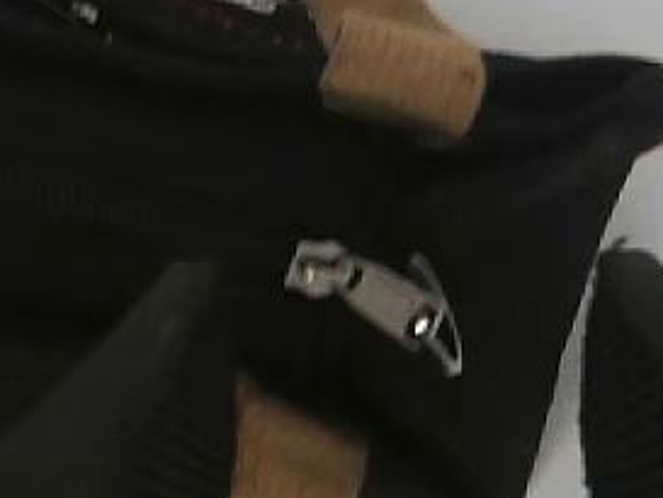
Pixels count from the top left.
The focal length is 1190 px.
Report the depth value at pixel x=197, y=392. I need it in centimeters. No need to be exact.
~10 centimeters
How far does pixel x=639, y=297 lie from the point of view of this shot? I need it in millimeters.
~105 millimeters
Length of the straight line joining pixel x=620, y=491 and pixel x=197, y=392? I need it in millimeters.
~38 millimeters
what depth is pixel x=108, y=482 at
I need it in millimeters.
~83 millimeters
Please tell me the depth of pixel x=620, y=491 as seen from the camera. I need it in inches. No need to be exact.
~4 inches
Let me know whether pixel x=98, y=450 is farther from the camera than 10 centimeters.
no
